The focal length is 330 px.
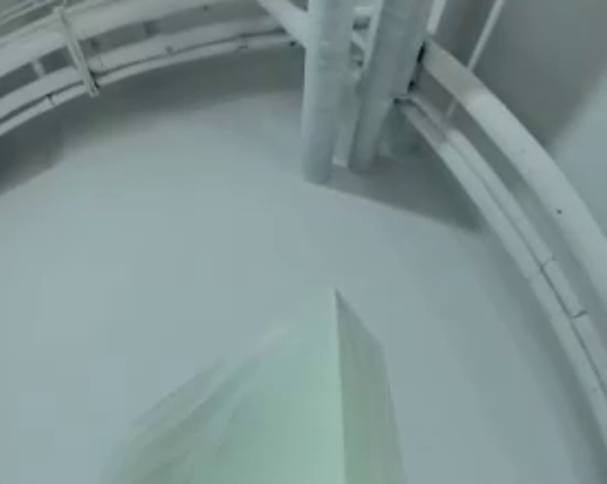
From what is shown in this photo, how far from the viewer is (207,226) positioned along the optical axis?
1192mm

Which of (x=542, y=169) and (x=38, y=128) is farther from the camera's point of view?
(x=38, y=128)

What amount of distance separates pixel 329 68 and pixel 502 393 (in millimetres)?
1117

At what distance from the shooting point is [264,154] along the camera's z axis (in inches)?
55.35

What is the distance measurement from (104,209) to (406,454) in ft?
4.582

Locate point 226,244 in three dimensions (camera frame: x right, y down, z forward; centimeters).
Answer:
(-26.4, 0.2, 115.2)

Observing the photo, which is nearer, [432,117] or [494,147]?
[494,147]

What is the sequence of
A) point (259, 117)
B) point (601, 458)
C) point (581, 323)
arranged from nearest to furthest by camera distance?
point (581, 323) → point (601, 458) → point (259, 117)

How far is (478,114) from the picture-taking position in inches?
34.25

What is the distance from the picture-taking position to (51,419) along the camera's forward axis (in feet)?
2.562

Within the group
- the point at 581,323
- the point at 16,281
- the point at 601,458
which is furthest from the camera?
the point at 16,281

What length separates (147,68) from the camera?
4.449 ft

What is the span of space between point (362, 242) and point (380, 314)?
277 mm

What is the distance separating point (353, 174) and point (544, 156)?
0.734 metres

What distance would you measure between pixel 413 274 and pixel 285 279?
437 millimetres

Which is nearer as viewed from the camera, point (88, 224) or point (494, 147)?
point (494, 147)

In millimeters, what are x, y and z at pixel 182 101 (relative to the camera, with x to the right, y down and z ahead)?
(-572, -707, 1615)

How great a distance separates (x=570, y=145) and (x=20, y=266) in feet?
6.195

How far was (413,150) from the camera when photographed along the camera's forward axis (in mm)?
1464

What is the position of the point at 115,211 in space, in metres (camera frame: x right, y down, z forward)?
(-0.725, -0.152, 1.231)

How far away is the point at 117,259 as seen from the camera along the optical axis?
1108mm

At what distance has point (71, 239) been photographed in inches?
45.61

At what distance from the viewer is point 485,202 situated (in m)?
0.922
